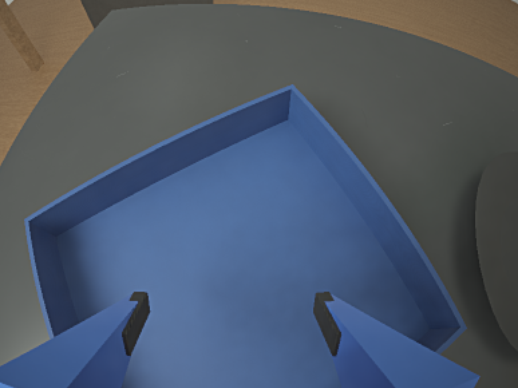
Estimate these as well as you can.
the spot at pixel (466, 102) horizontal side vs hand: right
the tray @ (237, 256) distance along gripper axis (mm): 61
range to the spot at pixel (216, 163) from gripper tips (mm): 120
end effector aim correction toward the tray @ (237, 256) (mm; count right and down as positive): (4, -1)
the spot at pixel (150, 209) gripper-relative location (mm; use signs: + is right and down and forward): (-61, -27, 86)
